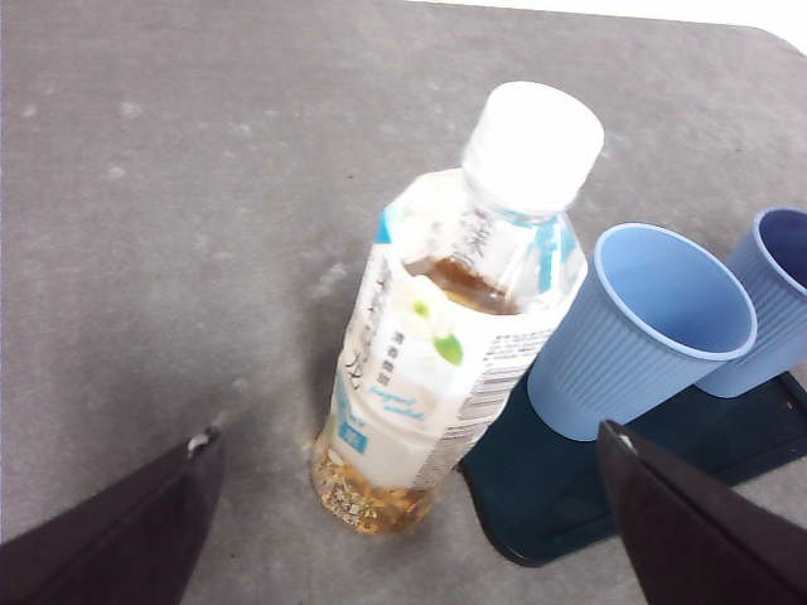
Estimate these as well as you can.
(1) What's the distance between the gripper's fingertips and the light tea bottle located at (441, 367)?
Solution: 47 millimeters
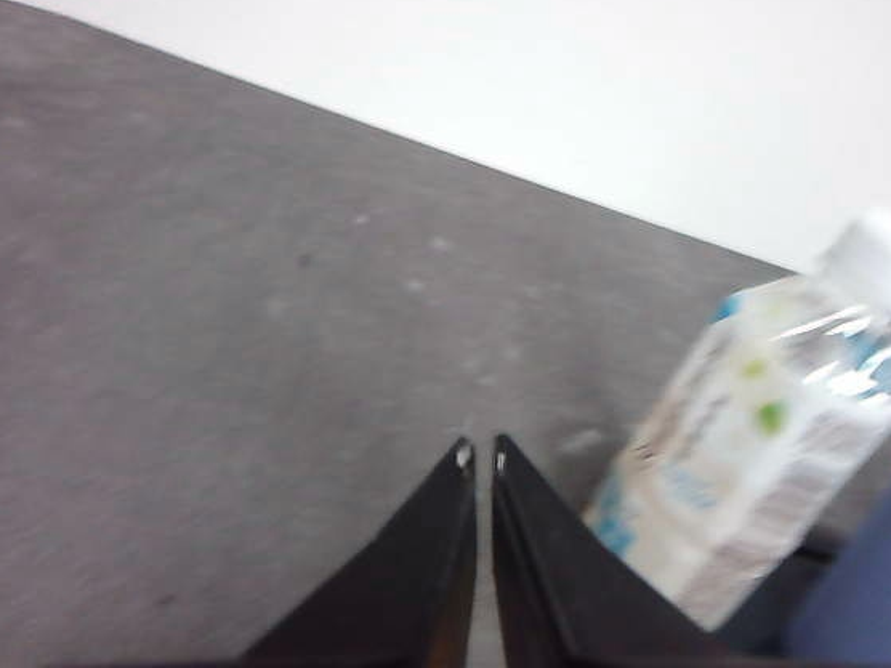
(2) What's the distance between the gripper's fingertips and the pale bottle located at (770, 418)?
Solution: 135 millimeters
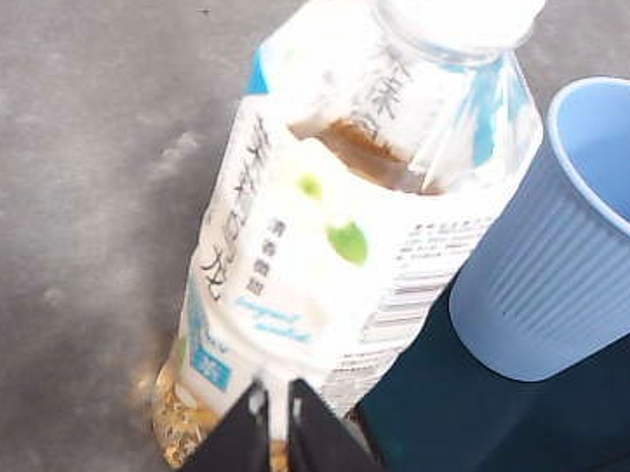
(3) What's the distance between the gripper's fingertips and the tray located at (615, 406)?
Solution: 261 millimeters
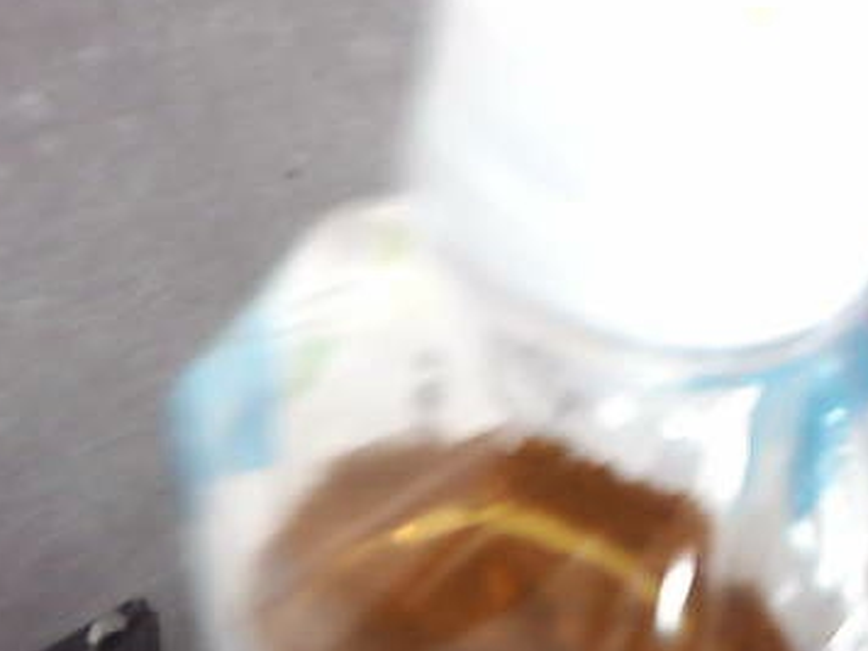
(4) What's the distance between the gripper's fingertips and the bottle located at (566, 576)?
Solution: 47 millimeters
